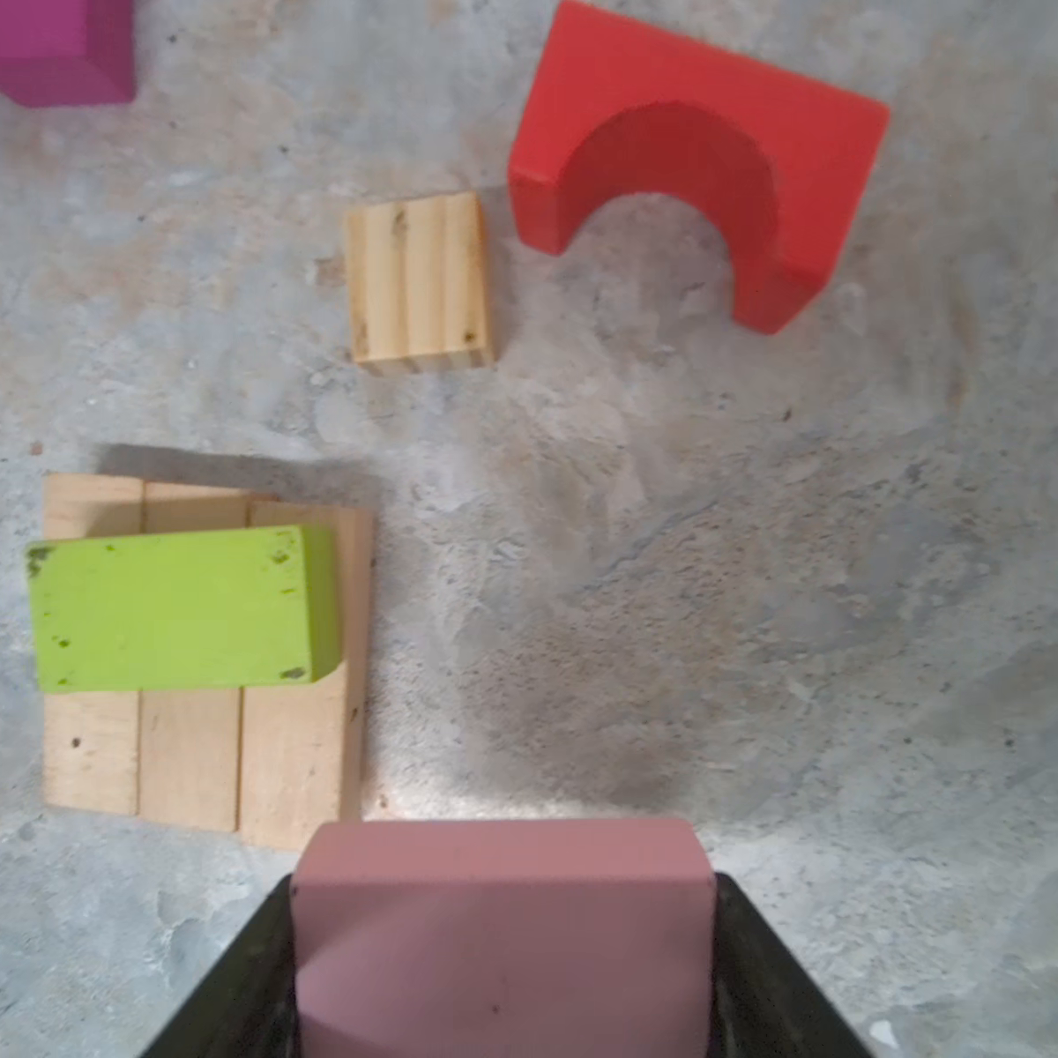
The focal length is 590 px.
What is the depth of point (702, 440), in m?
0.135
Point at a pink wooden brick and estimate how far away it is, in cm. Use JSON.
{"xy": [481, 938], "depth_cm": 8.4}
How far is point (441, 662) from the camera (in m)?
0.145
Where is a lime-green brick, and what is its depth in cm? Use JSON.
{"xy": [170, 611], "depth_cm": 12.0}
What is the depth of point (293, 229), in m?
0.141
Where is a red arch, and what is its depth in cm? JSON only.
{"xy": [652, 112], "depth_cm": 10.6}
